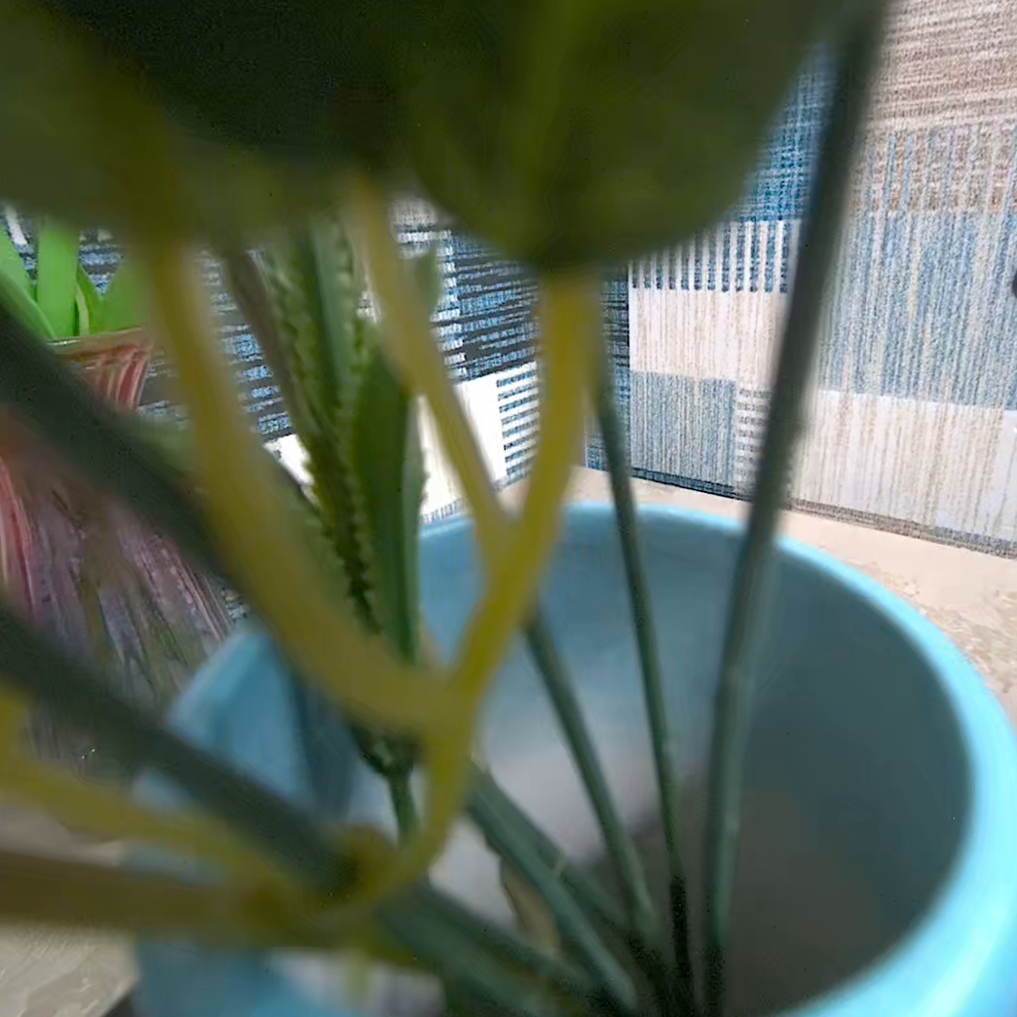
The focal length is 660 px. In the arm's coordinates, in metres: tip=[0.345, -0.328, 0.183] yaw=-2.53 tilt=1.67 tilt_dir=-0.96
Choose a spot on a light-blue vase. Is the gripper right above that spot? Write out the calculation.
Light-blue vase: pixel (887, 887)
Going straight down, the gripper lands: below the image
Offset right in the image ≈ 0.033 m
Offset up in the image ≈ -0.017 m, ignoring height (the point only appears above the landing spot because of the viewpoint)
Image right, in the arm's axes = (cos(yaw), sin(yaw)) = (cos(-2.53), sin(-2.53)) = (-0.819, -0.574)
Image up, in the arm's axes = (-sin(yaw), cos(yaw)) = (0.574, -0.819)
Move = offset right · image right + offset up · image up = 0.033 · (-0.819, -0.574) + (-0.017) · (0.574, -0.819) = (-0.037, -0.005) m
Goal = tip + move = (0.345, -0.328) + (-0.037, -0.005) = (0.308, -0.333) m
Distance to move = √((-0.037)² + (-0.005)²) = 0.037 m
Lined up (within 0.02 m)? 0.037 ≥ 0.02, so no
